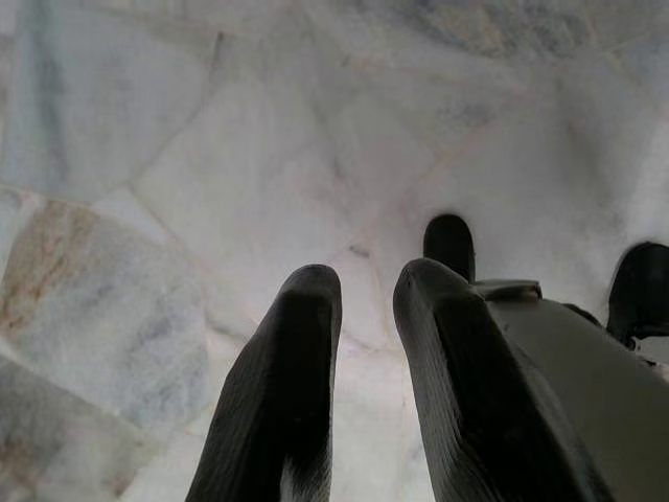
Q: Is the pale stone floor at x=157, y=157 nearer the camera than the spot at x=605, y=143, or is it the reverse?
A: spot at x=605, y=143
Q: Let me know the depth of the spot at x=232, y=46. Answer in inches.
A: 26.9
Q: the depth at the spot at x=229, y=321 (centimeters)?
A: 71.6
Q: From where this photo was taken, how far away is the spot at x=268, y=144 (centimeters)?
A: 68.1
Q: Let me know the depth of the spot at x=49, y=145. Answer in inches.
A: 29.5
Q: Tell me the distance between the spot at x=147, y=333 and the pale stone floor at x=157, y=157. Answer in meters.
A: 0.302
